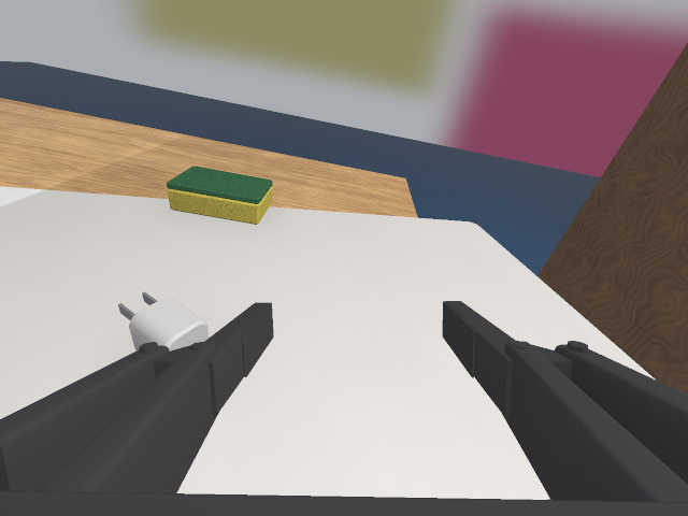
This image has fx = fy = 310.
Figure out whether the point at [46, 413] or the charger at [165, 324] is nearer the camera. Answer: the point at [46, 413]
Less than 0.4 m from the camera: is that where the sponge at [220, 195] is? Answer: yes
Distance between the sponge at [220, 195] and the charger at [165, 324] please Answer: roughly 0.17 m
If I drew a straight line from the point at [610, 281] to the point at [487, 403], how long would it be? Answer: roughly 0.44 m
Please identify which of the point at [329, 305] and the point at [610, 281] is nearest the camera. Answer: the point at [329, 305]
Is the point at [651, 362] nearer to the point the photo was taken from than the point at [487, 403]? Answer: no
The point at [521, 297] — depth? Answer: roughly 0.28 m
